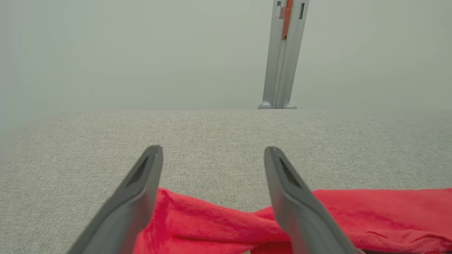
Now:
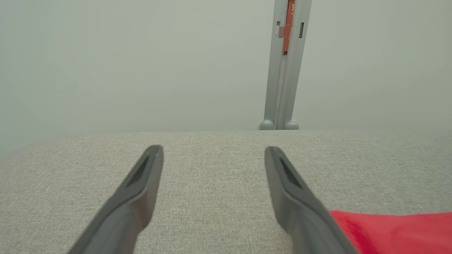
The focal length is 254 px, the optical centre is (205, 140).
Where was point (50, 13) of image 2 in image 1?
out of view
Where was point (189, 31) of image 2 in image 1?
[189, 11]
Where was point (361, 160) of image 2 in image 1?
[355, 136]
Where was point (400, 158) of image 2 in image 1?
[392, 135]
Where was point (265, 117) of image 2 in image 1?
[264, 100]
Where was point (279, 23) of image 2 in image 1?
[280, 4]
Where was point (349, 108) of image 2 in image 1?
[347, 91]
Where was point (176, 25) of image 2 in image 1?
[177, 5]
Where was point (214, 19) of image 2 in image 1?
[214, 0]
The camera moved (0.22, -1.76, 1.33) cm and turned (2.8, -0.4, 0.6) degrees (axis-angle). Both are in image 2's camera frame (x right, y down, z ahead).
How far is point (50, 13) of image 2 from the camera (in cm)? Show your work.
Match in image 1: out of view, so can't triangulate
Depth by eye: about 59.5 cm
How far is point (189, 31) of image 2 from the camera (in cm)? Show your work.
Match in image 1: (189, 11)
Lens distortion: small
With the camera's turn undone = (189, 11) rotated by (-2.8, 0.4, -0.6) degrees = (190, 26)
Parallax in y = 26 - 31 = -5 px, too small to triangulate
Depth by eye: about 61.7 cm
